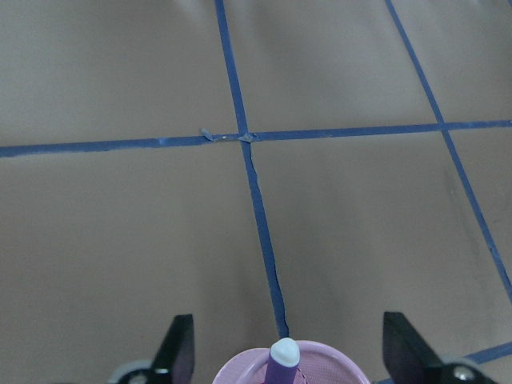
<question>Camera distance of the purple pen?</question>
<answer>approximately 19.0cm</answer>
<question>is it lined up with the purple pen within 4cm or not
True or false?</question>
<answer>true</answer>
